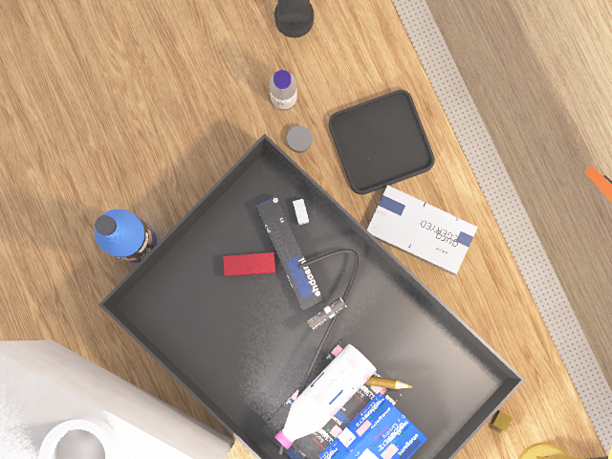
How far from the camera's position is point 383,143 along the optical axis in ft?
6.43

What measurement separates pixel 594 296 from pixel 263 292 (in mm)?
957

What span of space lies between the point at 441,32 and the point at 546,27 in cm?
82.0

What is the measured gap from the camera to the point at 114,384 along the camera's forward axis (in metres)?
1.79

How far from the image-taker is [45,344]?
5.982 feet

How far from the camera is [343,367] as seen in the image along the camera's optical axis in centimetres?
177.7

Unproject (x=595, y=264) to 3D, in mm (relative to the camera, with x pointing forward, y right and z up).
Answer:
(2407, 640, -77)

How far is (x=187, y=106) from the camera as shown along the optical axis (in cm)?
196.8

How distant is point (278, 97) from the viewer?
6.109ft

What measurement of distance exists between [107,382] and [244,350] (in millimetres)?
266

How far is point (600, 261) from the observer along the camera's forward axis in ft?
7.75

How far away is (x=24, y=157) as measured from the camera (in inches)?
77.14

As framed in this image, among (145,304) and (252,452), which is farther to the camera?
(145,304)

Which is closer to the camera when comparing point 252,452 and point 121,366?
point 252,452

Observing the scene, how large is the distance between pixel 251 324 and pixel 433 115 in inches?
19.64

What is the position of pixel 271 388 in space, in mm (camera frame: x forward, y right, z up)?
(1917, -62, -281)

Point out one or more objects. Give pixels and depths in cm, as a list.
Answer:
- block [300, 211]: 192.1 cm

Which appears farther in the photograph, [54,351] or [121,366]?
[121,366]
